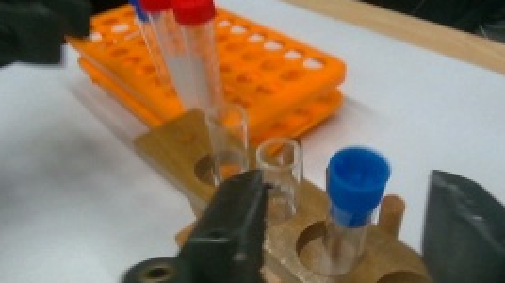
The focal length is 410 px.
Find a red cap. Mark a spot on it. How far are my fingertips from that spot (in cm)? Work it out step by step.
Where the fingertips would meet: pixel (336, 214), depth ~ 11.2 cm
Red cap: pixel (193, 4), depth ~ 19.8 cm
Forward = object depth - fingertip depth = 19.8 - 11.2 = 8.6 cm
Right of the fingertips ~ -6.3 cm
Down from the fingertips ~ -9.5 cm
Straight-line distance = sqrt(forward**2 + right**2 + down**2) = sqrt(8.6**2 + (-6.3)**2 + (-9.5)**2) = 14.3 cm
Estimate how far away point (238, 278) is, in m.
0.074
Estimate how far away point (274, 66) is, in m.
0.306
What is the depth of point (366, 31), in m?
0.436
